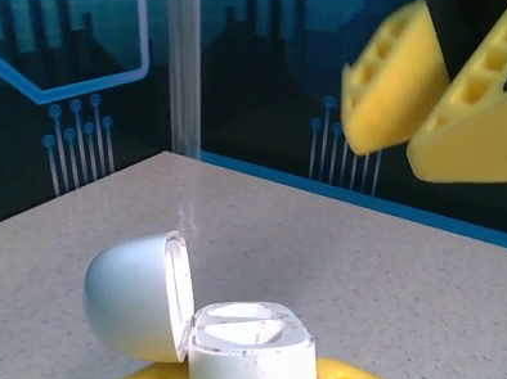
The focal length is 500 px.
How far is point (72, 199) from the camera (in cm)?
73.5
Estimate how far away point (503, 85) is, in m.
0.15
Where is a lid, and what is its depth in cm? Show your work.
Pixel: (139, 306)
Opposite edges: (131, 240), (146, 360)
Apparent span = √((146 - 131)² + (360 - 240)²) = 121 px
Real span ≈ 2.0 cm
Depth = focal length · real span / apparent span = 500 · 2.0 / 121 = 8.3 cm
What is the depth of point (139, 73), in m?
0.82
